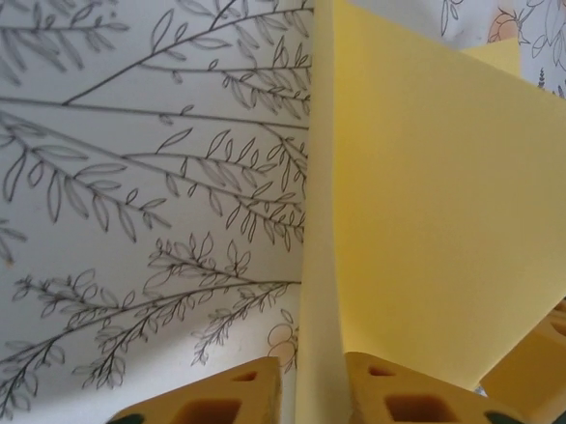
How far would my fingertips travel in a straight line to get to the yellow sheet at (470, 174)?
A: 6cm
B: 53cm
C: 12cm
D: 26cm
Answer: A
